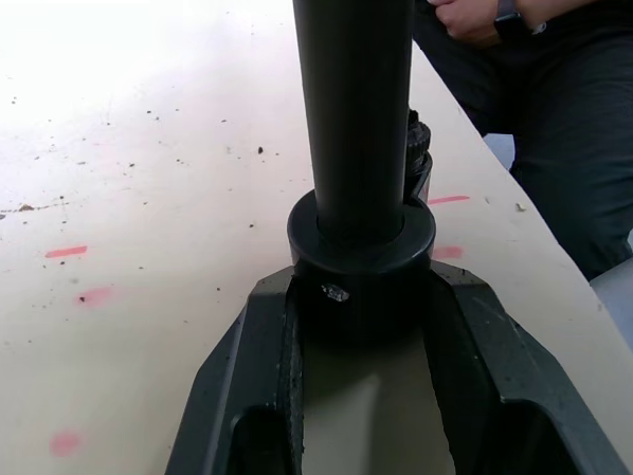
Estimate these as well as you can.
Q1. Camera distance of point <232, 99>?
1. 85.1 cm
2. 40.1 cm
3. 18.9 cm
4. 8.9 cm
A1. 3

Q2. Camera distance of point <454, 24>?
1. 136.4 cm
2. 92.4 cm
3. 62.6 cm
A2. 3

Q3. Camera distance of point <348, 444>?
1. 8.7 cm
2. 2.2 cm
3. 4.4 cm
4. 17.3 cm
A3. 1

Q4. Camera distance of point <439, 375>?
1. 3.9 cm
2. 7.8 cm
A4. 2

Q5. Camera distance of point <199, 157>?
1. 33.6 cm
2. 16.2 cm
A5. 2

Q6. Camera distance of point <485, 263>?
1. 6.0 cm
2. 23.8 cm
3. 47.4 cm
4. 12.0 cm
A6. 4

